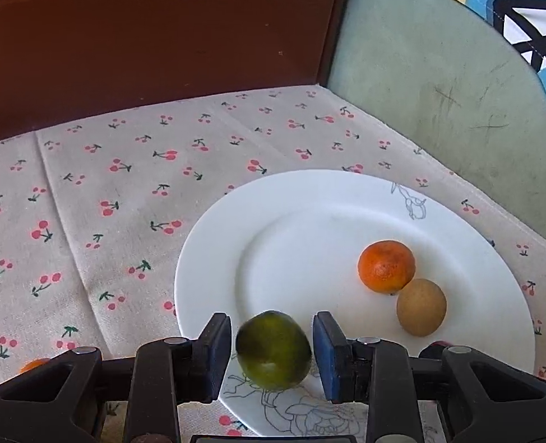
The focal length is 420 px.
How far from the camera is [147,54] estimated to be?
322 mm

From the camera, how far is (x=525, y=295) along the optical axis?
243 millimetres

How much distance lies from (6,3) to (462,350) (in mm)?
341

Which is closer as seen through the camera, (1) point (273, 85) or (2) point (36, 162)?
(2) point (36, 162)

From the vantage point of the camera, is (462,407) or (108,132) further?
(108,132)

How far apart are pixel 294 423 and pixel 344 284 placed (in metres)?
0.09

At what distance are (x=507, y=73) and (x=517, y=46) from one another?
0.079 ft

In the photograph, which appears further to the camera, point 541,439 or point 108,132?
point 108,132

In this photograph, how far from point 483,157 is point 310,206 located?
157 millimetres

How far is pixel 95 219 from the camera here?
0.23 m

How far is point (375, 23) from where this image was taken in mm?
369

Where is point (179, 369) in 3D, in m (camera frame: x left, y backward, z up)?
(0.024, -0.102, -0.038)

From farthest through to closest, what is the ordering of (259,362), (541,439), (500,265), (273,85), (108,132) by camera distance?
(273,85), (108,132), (500,265), (259,362), (541,439)

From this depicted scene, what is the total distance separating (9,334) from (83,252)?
63 mm

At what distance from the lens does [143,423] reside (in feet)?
0.22

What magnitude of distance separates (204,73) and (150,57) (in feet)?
0.18

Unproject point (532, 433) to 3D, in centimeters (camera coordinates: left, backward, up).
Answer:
(-4.5, -5.6, -3.7)

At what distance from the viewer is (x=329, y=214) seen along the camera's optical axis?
26.7 centimetres

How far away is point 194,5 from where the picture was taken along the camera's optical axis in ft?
1.03

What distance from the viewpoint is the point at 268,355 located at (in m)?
0.13

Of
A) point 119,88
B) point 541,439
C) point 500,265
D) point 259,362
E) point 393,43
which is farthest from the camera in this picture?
point 393,43

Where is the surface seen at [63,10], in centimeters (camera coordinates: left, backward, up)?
(16.0, -26.0, 16.1)

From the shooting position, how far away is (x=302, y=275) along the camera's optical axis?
0.23 meters
